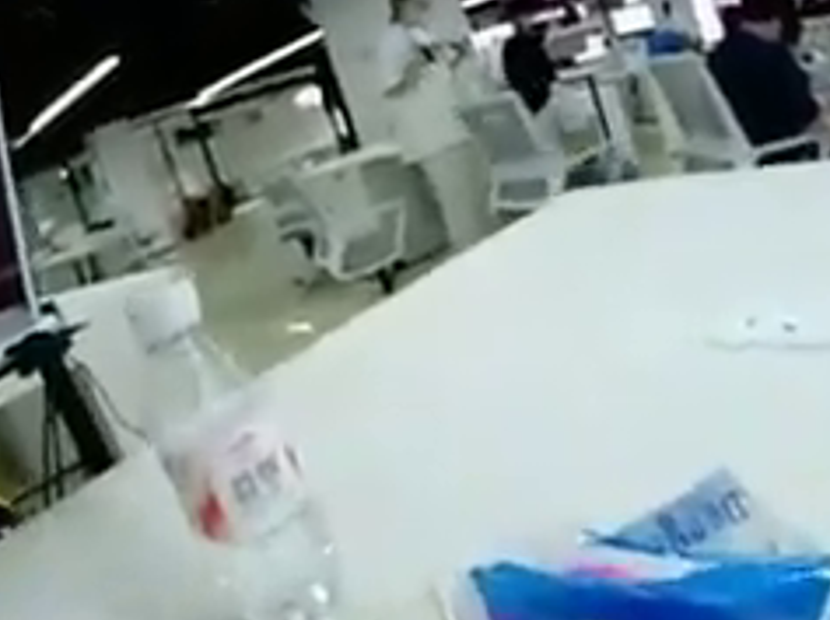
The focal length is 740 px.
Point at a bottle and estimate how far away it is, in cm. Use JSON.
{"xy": [229, 464], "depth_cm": 31.5}
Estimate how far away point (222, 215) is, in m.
5.168
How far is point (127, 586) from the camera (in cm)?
45.3
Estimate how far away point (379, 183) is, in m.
3.740
